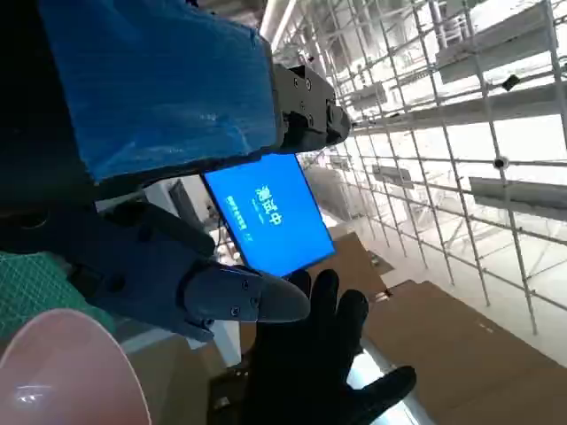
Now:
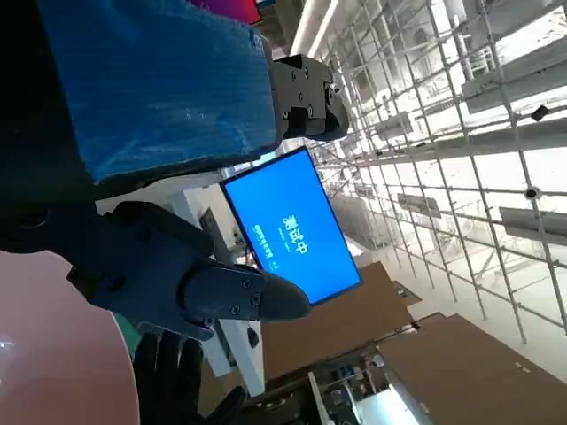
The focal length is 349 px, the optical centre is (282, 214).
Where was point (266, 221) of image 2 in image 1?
[238, 192]
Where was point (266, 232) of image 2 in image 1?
[238, 203]
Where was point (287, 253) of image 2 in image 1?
[261, 225]
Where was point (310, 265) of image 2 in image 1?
[284, 236]
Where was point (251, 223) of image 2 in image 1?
[223, 195]
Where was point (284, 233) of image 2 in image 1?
[258, 204]
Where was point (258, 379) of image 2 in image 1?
[233, 350]
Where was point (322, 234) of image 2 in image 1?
[297, 205]
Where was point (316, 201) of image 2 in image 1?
[290, 171]
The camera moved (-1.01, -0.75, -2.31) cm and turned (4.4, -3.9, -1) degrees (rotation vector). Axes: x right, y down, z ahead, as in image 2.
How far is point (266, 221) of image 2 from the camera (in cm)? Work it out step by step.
In image 1: (238, 192)
Lens distortion: small
Without the rotation = (238, 192) rotated by (-4.4, 3.9, 1) degrees = (262, 218)
Parallax in x = 262 − 266 = -4 px, too small to triangulate
Estimated depth ≈ 124.8 cm
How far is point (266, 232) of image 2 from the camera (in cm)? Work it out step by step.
In image 1: (238, 203)
Lens distortion: small
Without the rotation = (238, 203) rotated by (-4.4, 3.9, 1) degrees = (262, 229)
Parallax in x = 262 − 266 = -4 px, too small to triangulate
Estimated depth ≈ 125.2 cm
